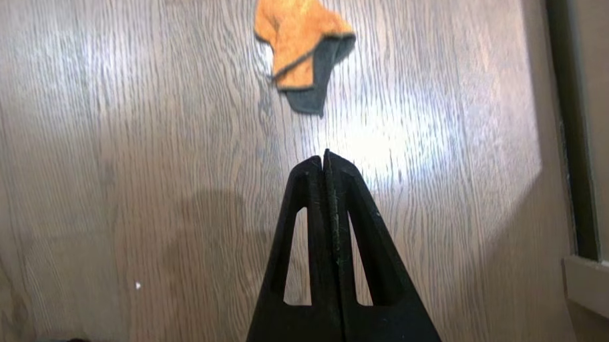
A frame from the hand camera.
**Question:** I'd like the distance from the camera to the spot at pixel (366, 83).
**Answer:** roughly 59.8 centimetres

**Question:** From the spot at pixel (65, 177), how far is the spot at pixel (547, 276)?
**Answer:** roughly 68.5 centimetres

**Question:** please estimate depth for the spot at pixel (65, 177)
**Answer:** roughly 58.7 centimetres

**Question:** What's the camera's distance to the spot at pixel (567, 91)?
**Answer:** roughly 57.4 centimetres

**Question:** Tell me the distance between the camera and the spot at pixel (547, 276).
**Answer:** roughly 60.1 centimetres

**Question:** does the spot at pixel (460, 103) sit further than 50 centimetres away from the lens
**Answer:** yes

